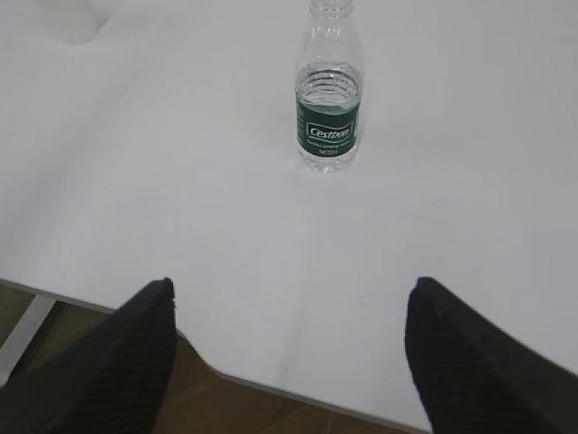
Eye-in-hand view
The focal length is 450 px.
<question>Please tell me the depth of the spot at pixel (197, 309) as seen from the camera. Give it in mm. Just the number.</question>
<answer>365</answer>
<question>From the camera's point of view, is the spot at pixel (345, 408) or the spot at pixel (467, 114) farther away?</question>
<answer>spot at pixel (467, 114)</answer>
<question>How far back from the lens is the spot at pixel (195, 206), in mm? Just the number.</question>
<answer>425</answer>
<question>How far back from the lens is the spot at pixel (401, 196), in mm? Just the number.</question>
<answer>421</answer>
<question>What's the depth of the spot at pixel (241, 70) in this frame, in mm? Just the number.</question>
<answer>543</answer>
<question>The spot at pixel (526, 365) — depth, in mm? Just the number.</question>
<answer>77</answer>
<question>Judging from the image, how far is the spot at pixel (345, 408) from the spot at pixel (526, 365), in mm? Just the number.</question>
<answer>265</answer>
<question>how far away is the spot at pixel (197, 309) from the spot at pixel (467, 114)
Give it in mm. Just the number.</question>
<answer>345</answer>
